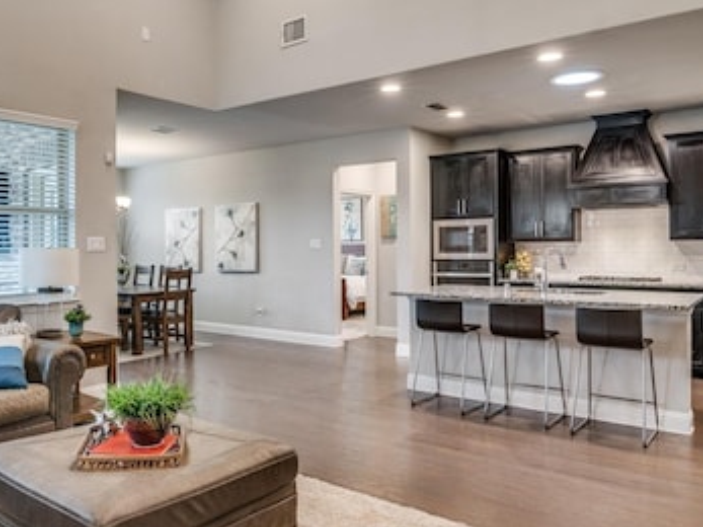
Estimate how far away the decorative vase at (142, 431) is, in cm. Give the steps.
Endpoints: (122, 428), (167, 432)
Actual span ≈ 18.1 cm
Span in pixels = √((167 - 122)² + (432 - 428)²) = 45 px
Focal length ≈ 620 px
Distance = focal length · actual span / span in pixels = 620 · 18.1 / 45 = 249.4 cm
